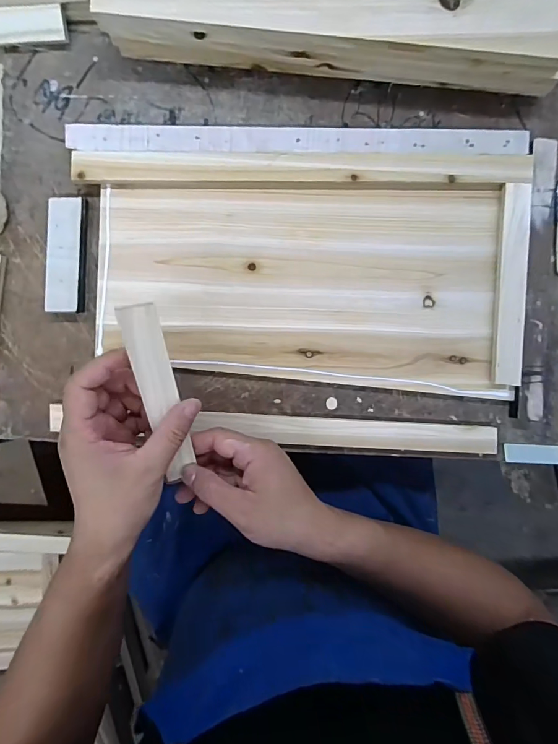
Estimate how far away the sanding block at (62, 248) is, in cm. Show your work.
Endpoints: (67, 196), (63, 313)
Real span ≈ 11.6 cm
Span in pixels = sqrt((67 - 63)^2 + (313 - 196)^2) = 117 px
Focal length ≈ 400 px
Depth = focal length * real span / span in pixels = 400 * 11.6 / 117 = 39.7 cm
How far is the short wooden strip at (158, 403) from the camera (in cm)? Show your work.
Endpoints: (133, 304), (180, 481)
Real span ≈ 14.4 cm
Span in pixels = sqrt((180 - 133)^2 + (481 - 304)^2) = 183 px
Depth = focal length * real span / span in pixels = 400 * 14.4 / 183 = 31.5 cm
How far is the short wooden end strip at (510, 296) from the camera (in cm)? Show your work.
Endpoints: (517, 183), (505, 386)
Real span ≈ 20.8 cm
Span in pixels = sqrt((517 - 505)^2 + (386 - 183)^2) = 203 px
Depth = focal length * real span / span in pixels = 400 * 20.8 / 203 = 41.0 cm
